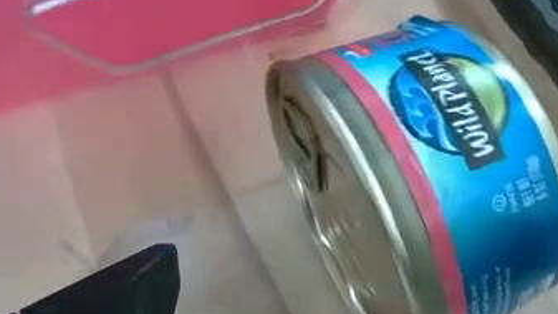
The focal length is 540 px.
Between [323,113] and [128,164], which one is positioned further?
[128,164]

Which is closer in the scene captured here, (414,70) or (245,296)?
(414,70)

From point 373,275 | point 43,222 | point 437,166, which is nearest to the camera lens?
point 437,166

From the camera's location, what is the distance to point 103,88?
0.22 metres

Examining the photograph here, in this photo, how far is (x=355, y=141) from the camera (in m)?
0.10

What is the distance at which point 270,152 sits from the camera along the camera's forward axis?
0.665 ft

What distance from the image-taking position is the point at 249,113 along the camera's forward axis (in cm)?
21.1

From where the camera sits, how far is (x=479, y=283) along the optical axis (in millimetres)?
101

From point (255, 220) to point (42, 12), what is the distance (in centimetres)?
9.7

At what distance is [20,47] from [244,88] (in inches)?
3.09

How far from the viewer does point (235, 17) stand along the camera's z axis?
209mm

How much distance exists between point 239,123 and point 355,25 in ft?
0.21

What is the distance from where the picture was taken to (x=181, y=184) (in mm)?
201

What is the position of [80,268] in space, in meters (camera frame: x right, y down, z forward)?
(-0.067, 0.038, 0.191)

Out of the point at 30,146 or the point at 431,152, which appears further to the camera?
the point at 30,146

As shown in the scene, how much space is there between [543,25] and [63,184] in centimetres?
19.2

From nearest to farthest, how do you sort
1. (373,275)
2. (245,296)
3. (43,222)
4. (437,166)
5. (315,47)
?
(437,166) < (373,275) < (245,296) < (43,222) < (315,47)

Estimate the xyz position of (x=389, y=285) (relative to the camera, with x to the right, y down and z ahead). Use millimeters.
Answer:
(24, 27, 112)

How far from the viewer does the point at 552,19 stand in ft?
0.65

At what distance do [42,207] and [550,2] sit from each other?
0.21 meters

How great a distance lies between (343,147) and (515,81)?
0.04m

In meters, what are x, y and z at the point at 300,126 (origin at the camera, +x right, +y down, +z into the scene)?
(0.006, -0.007, 0.132)

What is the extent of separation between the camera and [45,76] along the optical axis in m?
0.21
